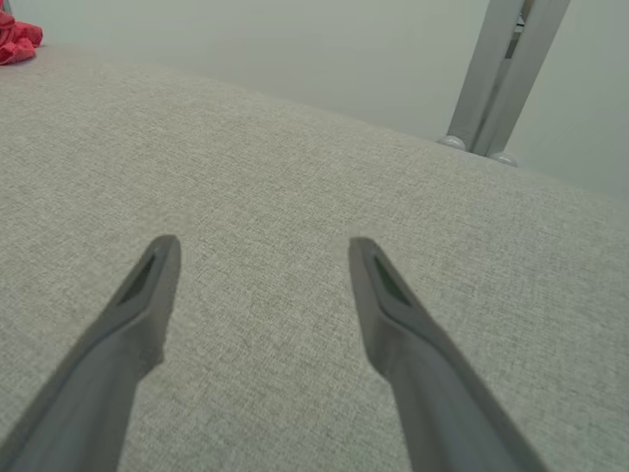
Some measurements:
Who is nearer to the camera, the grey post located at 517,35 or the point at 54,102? the point at 54,102
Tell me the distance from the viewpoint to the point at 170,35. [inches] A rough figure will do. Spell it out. twenty-eight inches
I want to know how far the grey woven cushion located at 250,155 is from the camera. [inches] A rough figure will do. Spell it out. eleven inches
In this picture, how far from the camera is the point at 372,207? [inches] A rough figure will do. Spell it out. nine inches
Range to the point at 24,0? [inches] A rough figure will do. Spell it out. thirty-one inches
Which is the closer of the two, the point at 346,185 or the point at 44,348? the point at 44,348
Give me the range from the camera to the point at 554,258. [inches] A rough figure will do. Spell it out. nine inches
